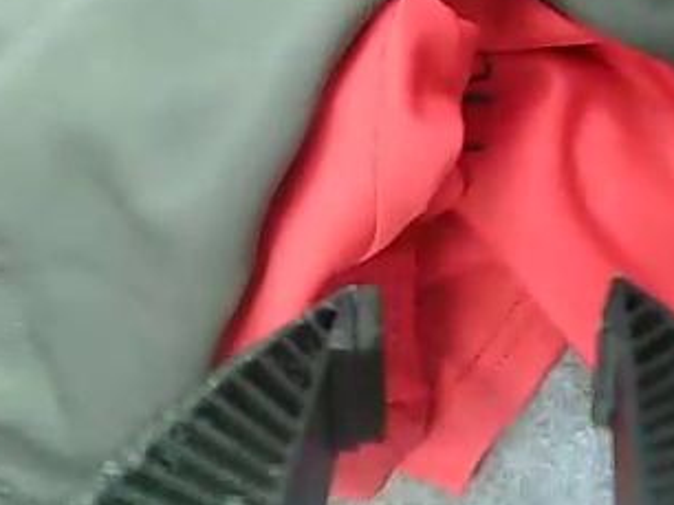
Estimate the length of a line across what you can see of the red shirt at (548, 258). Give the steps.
Actual size ≈ 12.0 cm
Endpoints: (443, 488), (642, 55)
Size in the image = sqrt((642 - 443)^2 + (488 - 55)^2) = 477 px
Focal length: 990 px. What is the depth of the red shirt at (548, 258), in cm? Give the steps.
Depth = focal length * actual size / size in the image = 990 * 12.0 / 477 = 24.9 cm
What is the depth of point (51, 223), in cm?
19.9
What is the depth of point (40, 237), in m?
0.20
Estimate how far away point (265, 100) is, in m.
0.18
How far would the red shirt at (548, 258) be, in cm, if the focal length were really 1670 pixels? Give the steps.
Depth = focal length * actual size / size in the image = 1670 * 12.0 / 477 = 42.0 cm
